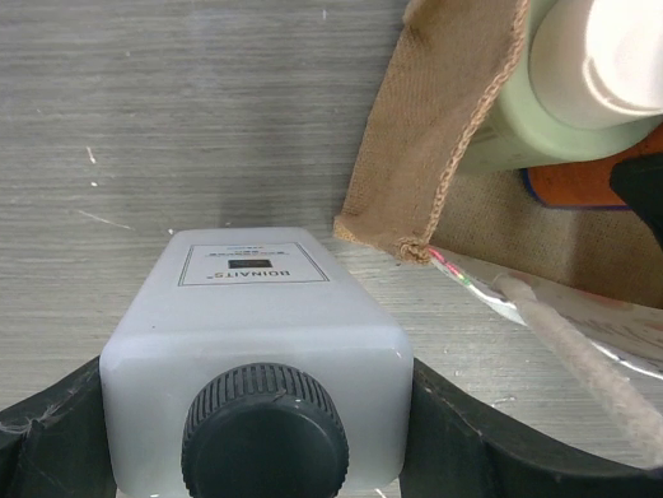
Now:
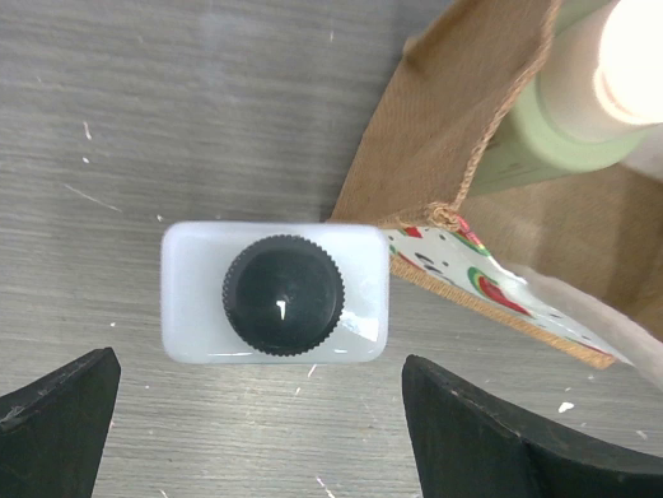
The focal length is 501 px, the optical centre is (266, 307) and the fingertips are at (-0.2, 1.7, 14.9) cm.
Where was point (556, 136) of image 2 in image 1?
[555, 127]
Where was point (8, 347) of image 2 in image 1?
[52, 366]
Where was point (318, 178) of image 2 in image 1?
[326, 170]
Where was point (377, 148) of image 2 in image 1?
[382, 134]
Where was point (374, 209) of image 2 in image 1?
[380, 205]
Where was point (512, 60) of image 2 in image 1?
[491, 53]
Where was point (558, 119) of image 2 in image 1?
[554, 110]
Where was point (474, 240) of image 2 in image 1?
[451, 270]
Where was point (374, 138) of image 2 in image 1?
[379, 122]
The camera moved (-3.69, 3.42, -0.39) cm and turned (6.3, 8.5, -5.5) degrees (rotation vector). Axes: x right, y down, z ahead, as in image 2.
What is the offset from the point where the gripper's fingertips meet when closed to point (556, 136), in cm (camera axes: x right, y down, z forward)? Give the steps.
Same point in image 1: (555, 127)
Lens distortion: small
Without the rotation = (555, 127) rotated by (-6.3, -8.5, 5.5) degrees = (468, 219)
Parallax in x = 468 - 556 = -88 px
Pixels from centre = 468 - 266 = 202 px
Depth = (focal length * move right - pixels from centre * move ahead) / parallax = (501 * (-3.69) - 202 * (-0.39)) / (-88) = (-1848.69 - (-78.78)) / (-88) = -1769.91 / (-88) = 20.1 cm
Right of the camera: about 11.8 cm
Down from the camera: about -7.0 cm
Offset = (right, down, depth) - fingertips = (11.8, -7.0, 20.1) - (-0.2, 1.7, 14.9) = (12.0, -8.7, 5.2) cm
If I closed now, would that point be between the fingertips? no
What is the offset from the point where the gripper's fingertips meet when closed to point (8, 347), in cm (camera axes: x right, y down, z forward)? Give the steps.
Same point in image 1: (52, 366)
Lens distortion: small
Without the rotation = (52, 366) rotated by (-6.3, -8.5, 5.5) degrees = (-56, 403)
Parallax in x = -56 - 8 = -64 px
Pixels from centre = -56 - 266 = -322 px
Depth = (focal length * move right - pixels from centre * move ahead) / parallax = (501 * (-3.69) - (-322) * (-0.39)) / (-64) = (-1848.69 - 125.58) / (-64) = -1974.27 / (-64) = 30.8 cm
Right of the camera: about -16.0 cm
Down from the camera: about 2.4 cm
Offset = (right, down, depth) - fingertips = (-16.0, 2.4, 30.8) - (-0.2, 1.7, 14.9) = (-15.8, 0.7, 15.9) cm
If I closed now, would that point be between the fingertips? no
